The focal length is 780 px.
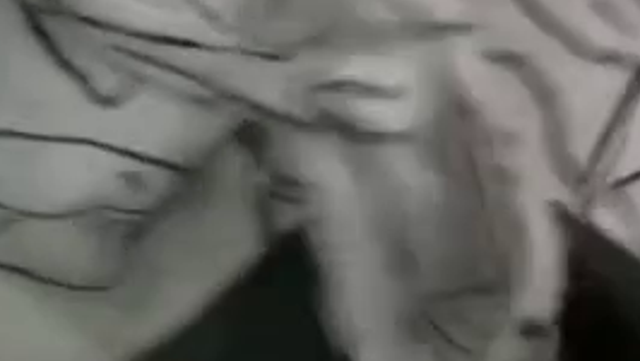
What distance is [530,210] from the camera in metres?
0.098

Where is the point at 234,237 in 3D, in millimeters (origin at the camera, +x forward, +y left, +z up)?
(115, 12, -8)

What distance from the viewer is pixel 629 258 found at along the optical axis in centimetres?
8.5

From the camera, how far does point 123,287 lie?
113 mm

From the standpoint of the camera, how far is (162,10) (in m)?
0.105

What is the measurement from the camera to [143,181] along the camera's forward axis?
10.9 cm

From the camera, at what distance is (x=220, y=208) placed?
11.4 centimetres

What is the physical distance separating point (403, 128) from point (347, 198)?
1.1 centimetres

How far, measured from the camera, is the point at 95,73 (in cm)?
10.7

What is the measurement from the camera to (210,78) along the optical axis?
0.106 metres

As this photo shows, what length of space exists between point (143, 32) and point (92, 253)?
31mm

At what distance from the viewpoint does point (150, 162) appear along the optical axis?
0.109 m

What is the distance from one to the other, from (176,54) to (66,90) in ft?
0.051

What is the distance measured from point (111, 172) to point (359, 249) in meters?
0.036

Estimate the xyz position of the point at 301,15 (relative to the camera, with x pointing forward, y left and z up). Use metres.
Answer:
(0.104, 0.002, 0.022)

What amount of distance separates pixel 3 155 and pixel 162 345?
0.049 metres

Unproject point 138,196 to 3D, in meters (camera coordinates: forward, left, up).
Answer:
(0.110, 0.025, -0.002)
